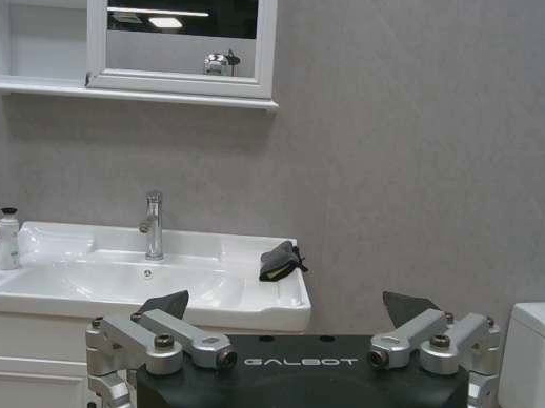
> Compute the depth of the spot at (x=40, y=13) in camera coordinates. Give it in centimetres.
Approximately 108.8cm.
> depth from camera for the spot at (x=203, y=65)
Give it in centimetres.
Approximately 107.2cm.
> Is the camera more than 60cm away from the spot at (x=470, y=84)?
Yes.
